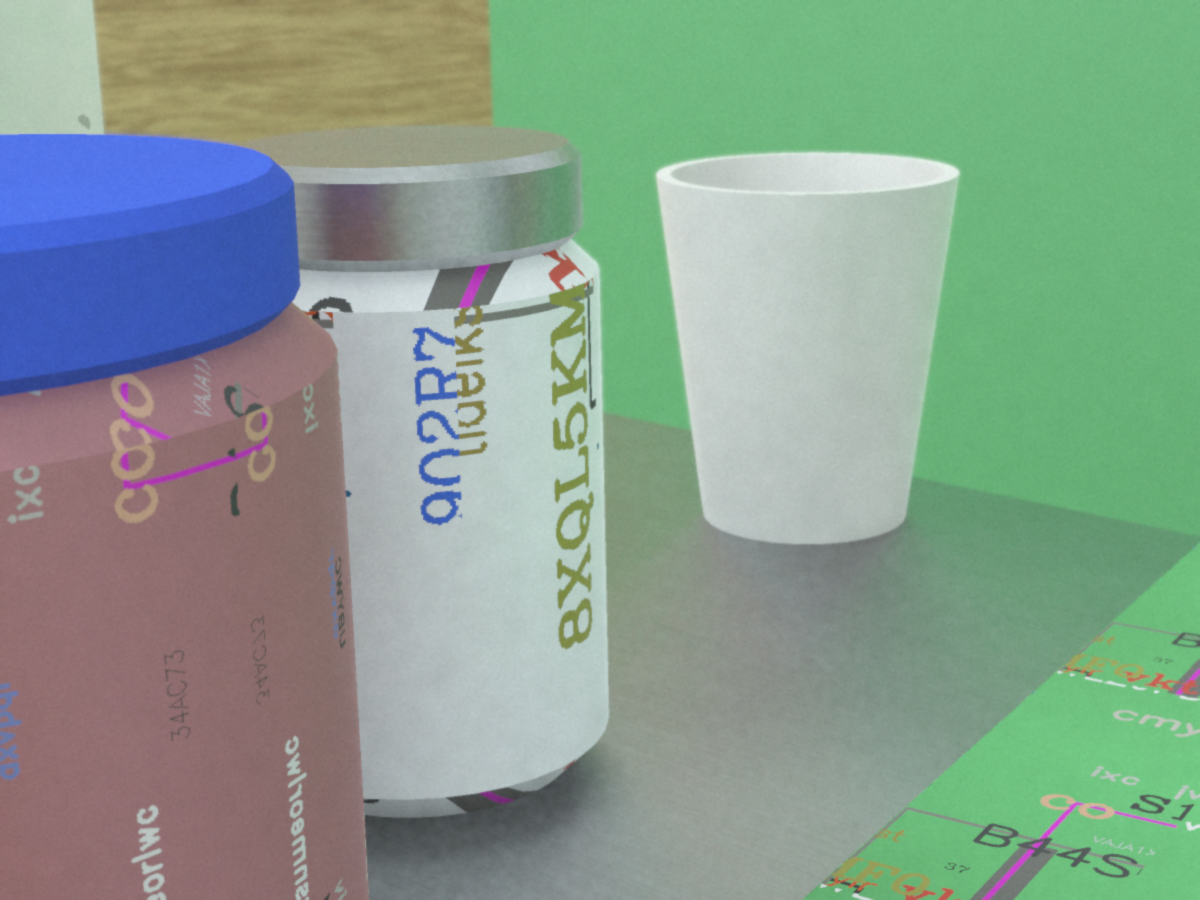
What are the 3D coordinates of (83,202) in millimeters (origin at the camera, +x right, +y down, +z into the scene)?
(-48, -23, 183)

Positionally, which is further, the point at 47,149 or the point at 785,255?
the point at 785,255

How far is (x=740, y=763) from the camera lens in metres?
0.327

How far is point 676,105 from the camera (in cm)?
95.6

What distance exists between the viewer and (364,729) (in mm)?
301

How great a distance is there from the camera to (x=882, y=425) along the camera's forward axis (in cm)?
43.0

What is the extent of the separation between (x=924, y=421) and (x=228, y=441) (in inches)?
29.02

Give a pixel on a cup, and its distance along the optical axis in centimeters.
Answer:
(806,333), 41.7 centimeters

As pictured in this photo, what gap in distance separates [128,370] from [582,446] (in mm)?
133

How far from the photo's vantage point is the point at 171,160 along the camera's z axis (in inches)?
8.30

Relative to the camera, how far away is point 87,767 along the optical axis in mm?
180

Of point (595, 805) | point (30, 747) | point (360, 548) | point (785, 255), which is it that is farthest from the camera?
point (785, 255)

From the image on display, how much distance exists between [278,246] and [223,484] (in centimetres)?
2.7

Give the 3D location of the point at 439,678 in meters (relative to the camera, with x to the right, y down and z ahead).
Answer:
(-0.024, 0.034, 0.298)

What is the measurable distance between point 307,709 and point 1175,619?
0.635 ft

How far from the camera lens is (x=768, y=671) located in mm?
366

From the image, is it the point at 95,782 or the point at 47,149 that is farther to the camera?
the point at 47,149

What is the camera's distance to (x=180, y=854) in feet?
0.616
